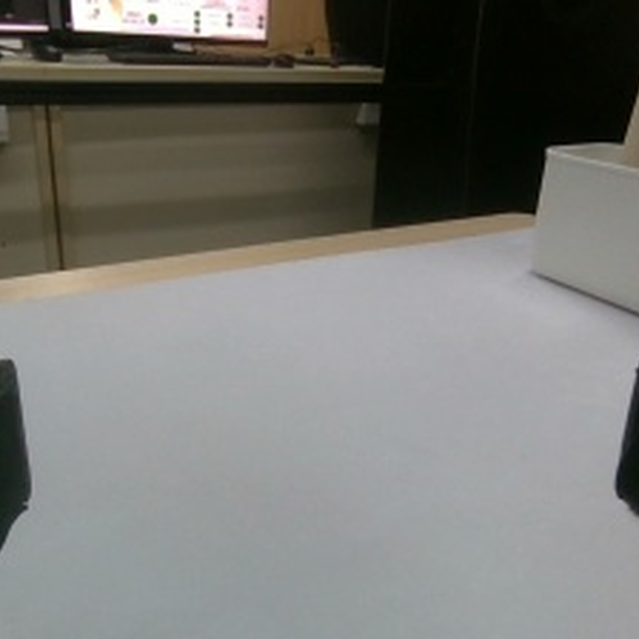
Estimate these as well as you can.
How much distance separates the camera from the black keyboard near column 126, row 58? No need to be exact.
61 inches
